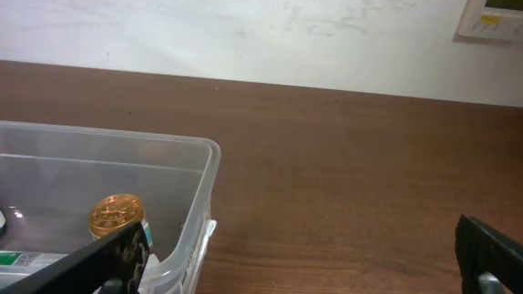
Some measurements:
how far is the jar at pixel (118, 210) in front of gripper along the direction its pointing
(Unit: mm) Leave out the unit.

116

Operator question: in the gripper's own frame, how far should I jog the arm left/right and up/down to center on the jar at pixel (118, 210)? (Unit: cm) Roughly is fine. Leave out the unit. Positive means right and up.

-14, -9

